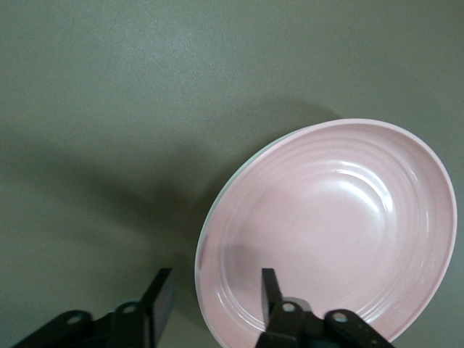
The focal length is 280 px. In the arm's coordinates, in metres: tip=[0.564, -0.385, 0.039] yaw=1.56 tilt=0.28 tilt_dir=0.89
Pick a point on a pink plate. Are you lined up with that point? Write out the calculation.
Pink plate: pixel (344, 206)
Going straight down, the gripper lands at: (210, 258)
Error right in the image ≈ 0.105 m
Error up in the image ≈ 0.024 m
Image right, in the arm's axes = (cos(yaw), sin(yaw)) = (cos(1.56), sin(1.56)) = (0.011, 1.000)
Image up, in the arm's axes = (-sin(yaw), cos(yaw)) = (-1.000, 0.011)
Move = error right × image right + error up × image up = 0.105 × (0.011, 1.000) + 0.024 × (-1.000, 0.011) = (-0.023, 0.105) m
Target = tip + move = (0.564, -0.385) + (-0.023, 0.105) = (0.541, -0.280) m
Length of the move = √((-0.023)² + 0.105²) = 0.107 m
Lined up (within 0.02 m)? 0.107 ≥ 0.02, so no
